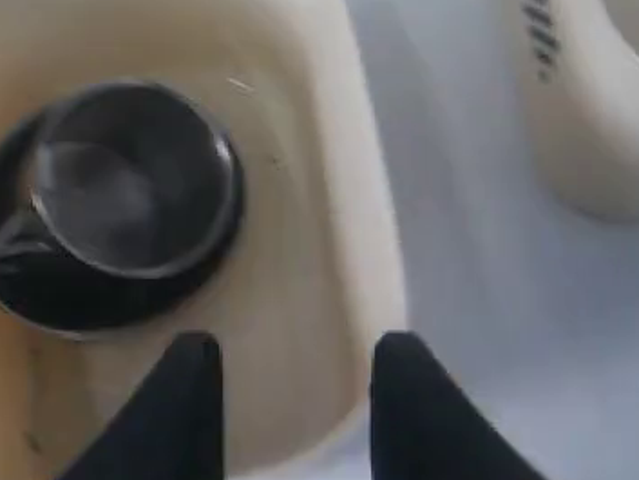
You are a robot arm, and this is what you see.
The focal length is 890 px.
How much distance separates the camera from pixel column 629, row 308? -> Close to 44.4cm.
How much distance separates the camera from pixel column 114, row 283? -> Close to 39.6cm.
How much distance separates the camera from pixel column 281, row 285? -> Close to 43.9cm.
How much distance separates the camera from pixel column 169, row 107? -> Close to 41.8cm.
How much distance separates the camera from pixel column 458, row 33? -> Close to 50.1cm.
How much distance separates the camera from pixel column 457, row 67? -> Close to 49.3cm.
